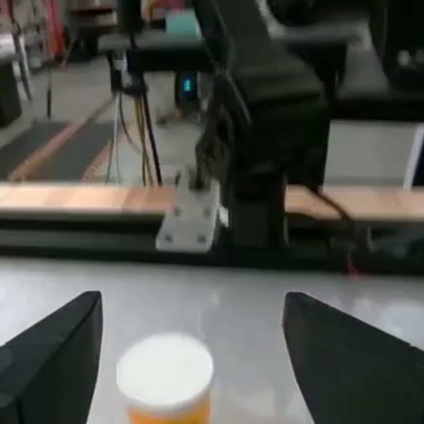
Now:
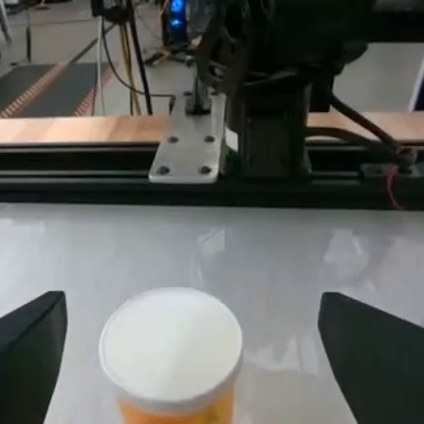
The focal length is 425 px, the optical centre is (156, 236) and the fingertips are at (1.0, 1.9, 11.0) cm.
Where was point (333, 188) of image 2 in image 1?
[306, 257]
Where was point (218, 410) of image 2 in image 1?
out of view
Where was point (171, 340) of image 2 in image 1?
[166, 369]
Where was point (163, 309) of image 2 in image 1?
[163, 347]
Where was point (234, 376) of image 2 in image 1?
[208, 390]
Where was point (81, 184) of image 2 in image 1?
[99, 247]
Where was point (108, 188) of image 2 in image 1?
[121, 250]
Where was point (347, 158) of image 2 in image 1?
[320, 232]
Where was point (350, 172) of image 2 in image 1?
[321, 244]
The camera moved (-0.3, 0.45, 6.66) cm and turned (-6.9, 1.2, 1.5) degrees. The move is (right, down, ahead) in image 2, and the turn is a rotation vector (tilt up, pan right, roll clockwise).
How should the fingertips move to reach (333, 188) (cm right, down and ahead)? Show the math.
Match in image 1: (306, 257)
Lens distortion: small
Corrected for the turn = (306, 257) rotated by (6.9, -1.2, -1.5) degrees = (296, 202)
Parallax in x = 296 - 333 = -37 px
Pixels from centre = 296 - 156 = 140 px
Depth = (focal length × move right - pixels from centre × move ahead) / parallax = (425 × (-0.3) - 140 × 6.66) / (-37) = (-127.5 - 932.4) / (-37) = -1059.9 / (-37) = 28.6 cm
Right of the camera = (x - centre x) × depth / focal length = (333 - 156) × 28.6 / 425 = 11.9 cm
Down from the camera = (y - centre y) × depth / focal length = (188 - 236) × 28.6 / 425 = -3.2 cm
Offset = (right, down, depth) - fingertips = (11.9, -3.2, 28.6) - (1.0, 1.9, 11.0) = (10.9, -5.1, 17.6) cm
Would closing now pinch that exact spot? no
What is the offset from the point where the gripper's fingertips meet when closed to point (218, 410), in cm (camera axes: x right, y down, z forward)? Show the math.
Match in image 1: out of view, so can't triangulate
Depth by eye ≈ 12.7 cm
Right of the camera = (x - centre x) × depth / focal length = (218 - 156) × 12.7 / 425 = 1.9 cm
Down from the camera = (y - centre y) × depth / focal length = (410 - 236) × 12.7 / 425 = 5.2 cm
Offset = (right, down, depth) - fingertips = (1.9, 5.2, 12.7) - (1.0, 1.9, 11.0) = (0.9, 3.3, 1.7) cm
Would closing now pinch that exact spot? no
